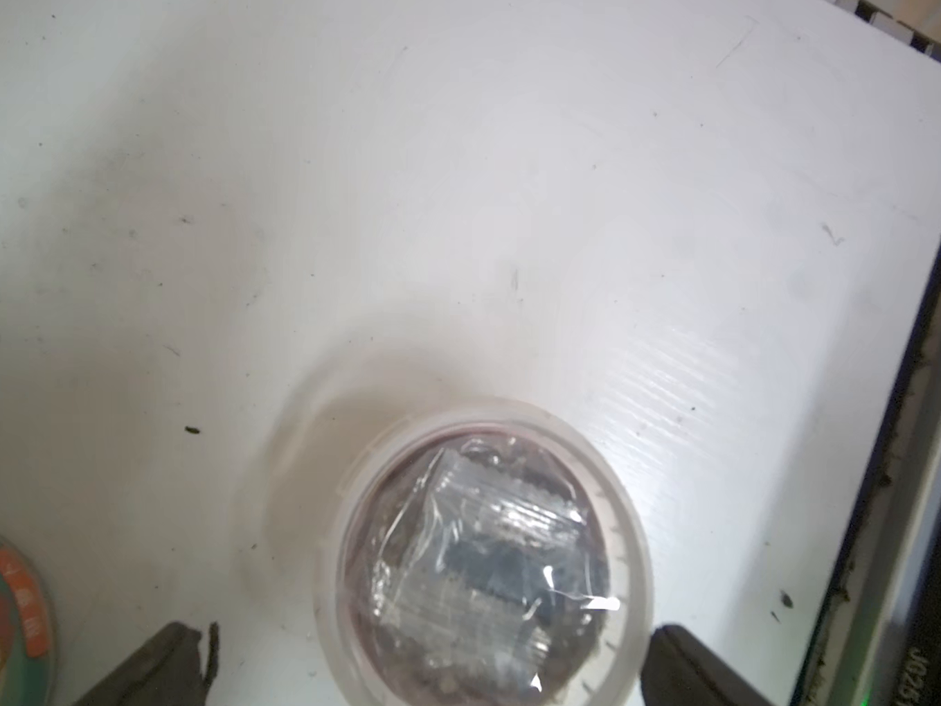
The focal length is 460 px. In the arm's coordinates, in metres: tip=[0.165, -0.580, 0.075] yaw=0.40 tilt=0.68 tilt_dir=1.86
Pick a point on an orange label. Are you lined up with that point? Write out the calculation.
Orange label: at (5, 561)
Where the gripper would land if lowered straight down: (427, 648)
Error right in the picture ≈ -0.118 m
Error up in the picture ≈ 0.011 m
Picture right, in the arm's axes = (cos(yaw), sin(yaw)) = (cos(0.40), sin(0.40)) = (0.921, 0.389)
Picture up, in the arm's axes = (-sin(yaw), cos(yaw)) = (-0.389, 0.921)
Move = error right × picture right + error up × picture up = -0.118 × (0.921, 0.389) + 0.011 × (-0.389, 0.921) = (-0.113, -0.036) m
Goal = tip + move = (0.165, -0.580) + (-0.113, -0.036) = (0.052, -0.616) m
Distance to move = √((-0.113)² + (-0.036)²) = 0.119 m
Lined up (within 0.02 m)? 0.119 ≥ 0.02, so no
